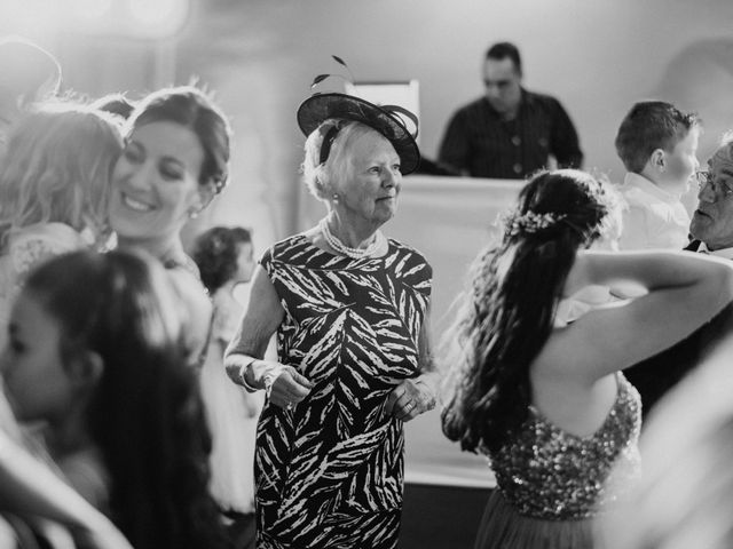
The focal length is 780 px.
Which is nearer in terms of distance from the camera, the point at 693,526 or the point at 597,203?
the point at 597,203

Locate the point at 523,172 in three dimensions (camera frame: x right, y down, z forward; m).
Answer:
(0.47, -0.31, 2.34)

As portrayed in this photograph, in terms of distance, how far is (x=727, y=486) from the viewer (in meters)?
1.70

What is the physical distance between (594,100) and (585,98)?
3 cm

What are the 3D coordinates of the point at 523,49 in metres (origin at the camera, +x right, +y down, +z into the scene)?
(0.50, -0.72, 2.48)

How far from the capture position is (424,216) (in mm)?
2266

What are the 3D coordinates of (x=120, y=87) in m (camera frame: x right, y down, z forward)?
(-0.58, -0.44, 1.83)

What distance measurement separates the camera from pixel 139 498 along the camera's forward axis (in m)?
1.54

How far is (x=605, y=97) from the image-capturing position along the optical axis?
249cm

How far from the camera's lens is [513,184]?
2.27 metres

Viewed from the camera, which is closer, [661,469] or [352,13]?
[661,469]

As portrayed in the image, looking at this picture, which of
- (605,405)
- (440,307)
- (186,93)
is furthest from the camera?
(440,307)

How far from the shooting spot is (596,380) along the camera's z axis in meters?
1.25

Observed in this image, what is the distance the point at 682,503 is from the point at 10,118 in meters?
1.61

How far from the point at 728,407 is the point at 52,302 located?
1460 mm

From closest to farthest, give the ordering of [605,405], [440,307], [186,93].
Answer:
[605,405], [186,93], [440,307]

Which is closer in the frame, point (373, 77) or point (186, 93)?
point (186, 93)

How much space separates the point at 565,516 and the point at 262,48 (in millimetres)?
1564

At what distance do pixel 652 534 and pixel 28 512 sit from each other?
1.25 meters

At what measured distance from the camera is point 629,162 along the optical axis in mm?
1925

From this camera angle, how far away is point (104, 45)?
6.25ft

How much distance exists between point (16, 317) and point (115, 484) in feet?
1.23

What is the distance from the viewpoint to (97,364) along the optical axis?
150 centimetres
